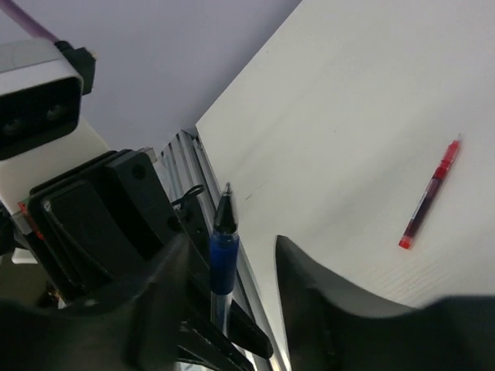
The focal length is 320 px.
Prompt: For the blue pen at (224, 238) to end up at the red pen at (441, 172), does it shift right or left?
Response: Right

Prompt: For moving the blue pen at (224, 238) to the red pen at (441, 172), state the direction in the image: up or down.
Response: Up

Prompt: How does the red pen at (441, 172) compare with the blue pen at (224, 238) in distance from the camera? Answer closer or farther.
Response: Farther

